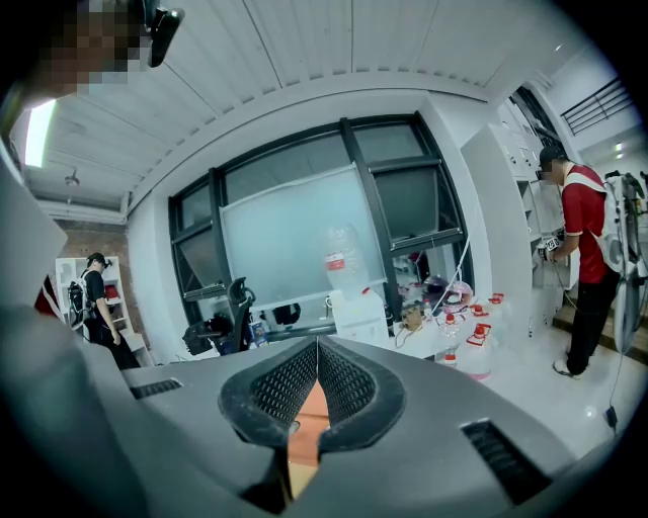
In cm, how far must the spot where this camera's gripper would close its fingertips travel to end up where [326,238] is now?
83.4

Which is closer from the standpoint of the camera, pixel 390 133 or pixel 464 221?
pixel 464 221

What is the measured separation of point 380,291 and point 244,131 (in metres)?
2.155

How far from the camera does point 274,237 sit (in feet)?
4.973

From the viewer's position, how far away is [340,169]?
142.1cm

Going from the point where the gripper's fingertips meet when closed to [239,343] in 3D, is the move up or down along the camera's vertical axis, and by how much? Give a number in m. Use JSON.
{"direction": "down", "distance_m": 0.485}

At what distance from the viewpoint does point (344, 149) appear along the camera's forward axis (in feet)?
4.884

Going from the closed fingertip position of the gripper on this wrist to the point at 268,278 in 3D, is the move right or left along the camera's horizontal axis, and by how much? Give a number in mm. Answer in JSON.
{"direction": "left", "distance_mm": 556}

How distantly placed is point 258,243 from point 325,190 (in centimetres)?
87.3

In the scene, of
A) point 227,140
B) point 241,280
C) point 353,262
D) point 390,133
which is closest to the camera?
point 353,262

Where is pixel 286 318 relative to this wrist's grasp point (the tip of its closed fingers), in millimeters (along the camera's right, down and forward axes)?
(-427, 630, 1620)

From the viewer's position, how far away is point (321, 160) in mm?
1519

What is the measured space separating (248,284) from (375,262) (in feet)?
4.422

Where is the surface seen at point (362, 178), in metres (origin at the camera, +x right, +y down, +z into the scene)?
(0.377, -0.770, 1.316)

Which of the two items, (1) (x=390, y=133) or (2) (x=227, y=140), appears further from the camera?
(1) (x=390, y=133)

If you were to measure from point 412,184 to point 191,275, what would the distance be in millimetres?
3007

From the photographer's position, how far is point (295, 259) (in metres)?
1.512

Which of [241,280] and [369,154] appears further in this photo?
[369,154]

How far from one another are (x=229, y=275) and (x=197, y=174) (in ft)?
4.507

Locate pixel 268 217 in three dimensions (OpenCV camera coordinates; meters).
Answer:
(-0.559, -0.451, 1.509)

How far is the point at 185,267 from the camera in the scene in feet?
5.654

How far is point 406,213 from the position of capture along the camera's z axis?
149.5 cm

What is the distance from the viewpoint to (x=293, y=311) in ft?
5.628

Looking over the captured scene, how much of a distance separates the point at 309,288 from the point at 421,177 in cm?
168.0

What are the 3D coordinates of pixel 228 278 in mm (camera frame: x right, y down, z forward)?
(-1025, 198, 1509)

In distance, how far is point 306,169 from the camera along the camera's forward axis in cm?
154.0

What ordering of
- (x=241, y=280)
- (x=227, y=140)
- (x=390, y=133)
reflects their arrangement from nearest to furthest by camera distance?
(x=241, y=280) < (x=227, y=140) < (x=390, y=133)
